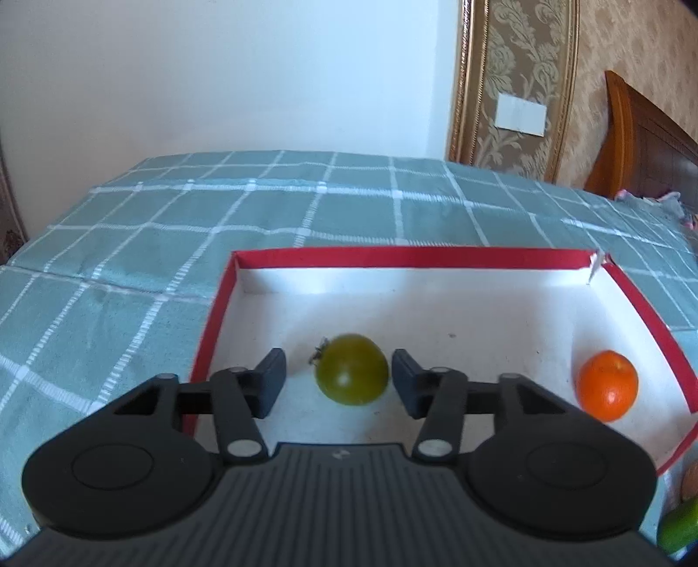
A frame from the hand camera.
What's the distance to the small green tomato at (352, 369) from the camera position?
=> 0.134m
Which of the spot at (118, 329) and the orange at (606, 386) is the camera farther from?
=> the spot at (118, 329)
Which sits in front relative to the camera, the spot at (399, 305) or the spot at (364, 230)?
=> the spot at (399, 305)
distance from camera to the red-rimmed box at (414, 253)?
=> 0.220m
